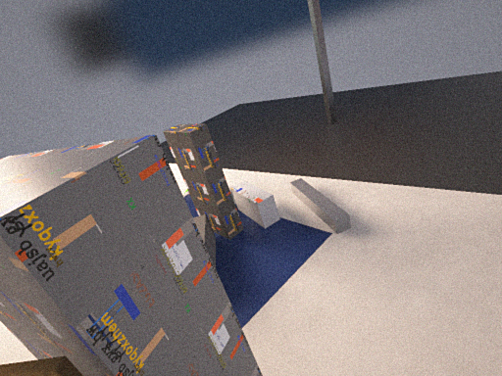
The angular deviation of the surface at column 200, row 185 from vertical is 0 deg.
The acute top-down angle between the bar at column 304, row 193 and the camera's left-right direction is 73 deg.
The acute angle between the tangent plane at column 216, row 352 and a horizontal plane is 90 deg.
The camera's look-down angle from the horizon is 26 deg.
